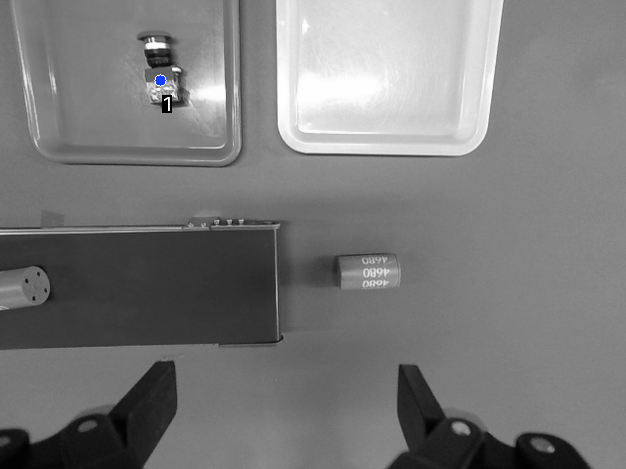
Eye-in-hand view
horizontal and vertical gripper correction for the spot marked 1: 6.6 inches to the left, then 8.2 inches up
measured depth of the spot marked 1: 17.3 inches
